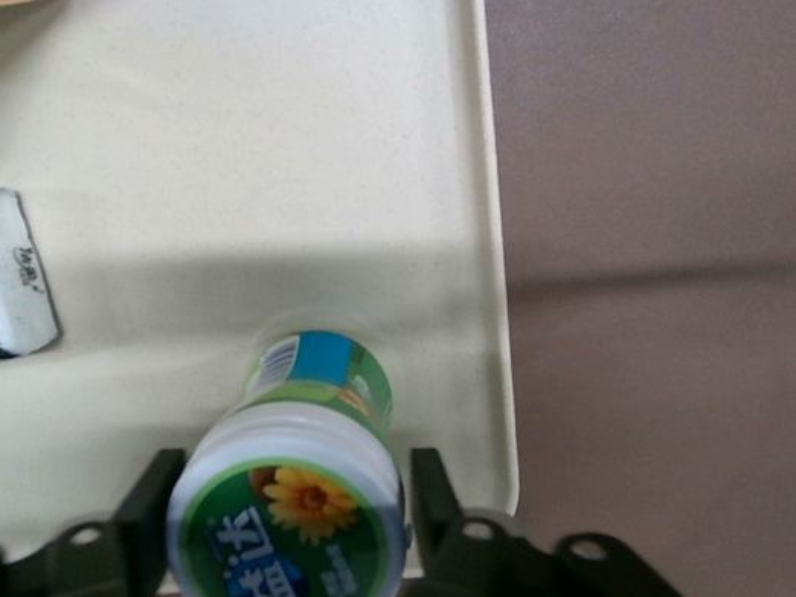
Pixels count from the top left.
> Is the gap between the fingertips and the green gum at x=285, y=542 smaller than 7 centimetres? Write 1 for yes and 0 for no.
1
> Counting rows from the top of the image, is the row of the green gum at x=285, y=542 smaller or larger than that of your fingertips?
larger
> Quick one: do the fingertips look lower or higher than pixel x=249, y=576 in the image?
higher
